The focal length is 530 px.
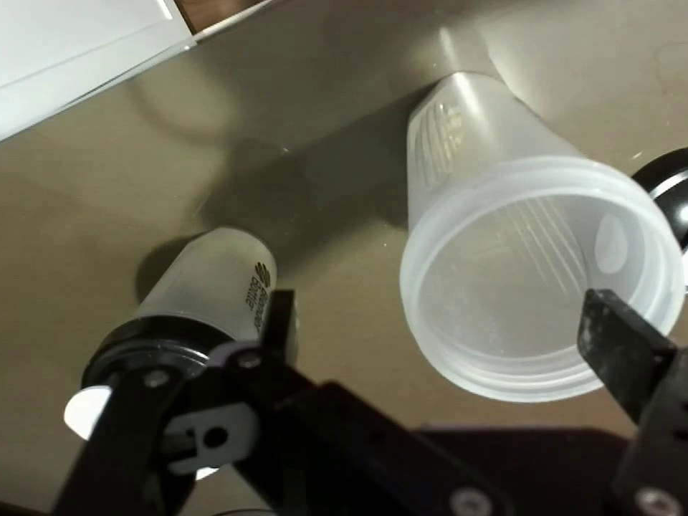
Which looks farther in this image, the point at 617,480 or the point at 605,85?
the point at 605,85

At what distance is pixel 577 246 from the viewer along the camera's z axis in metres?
0.215

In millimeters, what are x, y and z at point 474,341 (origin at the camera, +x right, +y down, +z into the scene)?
(49, 32, 199)

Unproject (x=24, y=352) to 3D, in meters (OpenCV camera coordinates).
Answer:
(-0.272, 0.081, 0.448)

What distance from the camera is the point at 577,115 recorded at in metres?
0.322

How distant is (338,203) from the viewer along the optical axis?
0.360 metres

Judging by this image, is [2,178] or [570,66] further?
[2,178]

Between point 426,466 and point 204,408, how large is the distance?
0.177 feet

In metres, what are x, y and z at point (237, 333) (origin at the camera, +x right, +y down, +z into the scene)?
(-0.056, 0.040, 0.277)

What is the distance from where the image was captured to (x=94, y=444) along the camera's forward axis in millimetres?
90

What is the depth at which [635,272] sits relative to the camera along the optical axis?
0.183m

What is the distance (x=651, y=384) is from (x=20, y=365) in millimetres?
489

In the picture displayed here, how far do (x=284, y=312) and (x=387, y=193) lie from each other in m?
0.225

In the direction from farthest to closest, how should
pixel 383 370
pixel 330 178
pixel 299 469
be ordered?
1. pixel 383 370
2. pixel 330 178
3. pixel 299 469

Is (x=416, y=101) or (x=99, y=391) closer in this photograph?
(x=99, y=391)

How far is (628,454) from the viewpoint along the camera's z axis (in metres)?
0.079

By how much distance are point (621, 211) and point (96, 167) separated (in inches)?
12.59

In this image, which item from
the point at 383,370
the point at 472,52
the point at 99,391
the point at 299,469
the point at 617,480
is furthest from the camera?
the point at 383,370

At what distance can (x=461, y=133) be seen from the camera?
0.699 feet

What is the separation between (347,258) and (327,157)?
0.256 ft

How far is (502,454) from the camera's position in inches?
3.54

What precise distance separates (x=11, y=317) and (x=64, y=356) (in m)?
0.052

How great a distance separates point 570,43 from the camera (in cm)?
30.1
